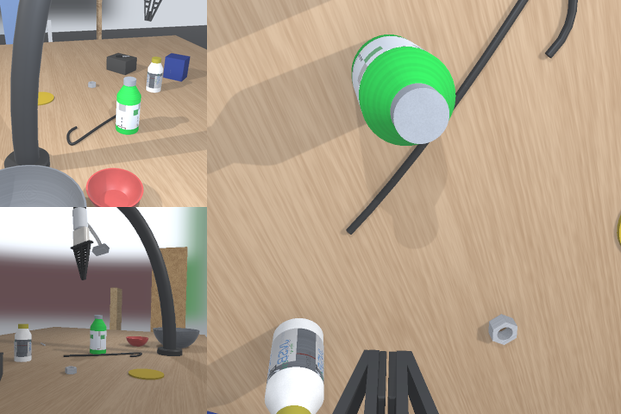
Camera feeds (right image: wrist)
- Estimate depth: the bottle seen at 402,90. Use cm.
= 25.0
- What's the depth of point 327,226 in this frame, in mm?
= 417
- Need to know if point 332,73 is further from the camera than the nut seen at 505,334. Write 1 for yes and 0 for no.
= 0
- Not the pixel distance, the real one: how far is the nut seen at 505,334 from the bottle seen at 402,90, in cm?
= 33.2
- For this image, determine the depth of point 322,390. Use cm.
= 39.5
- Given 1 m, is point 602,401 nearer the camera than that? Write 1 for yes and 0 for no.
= 1
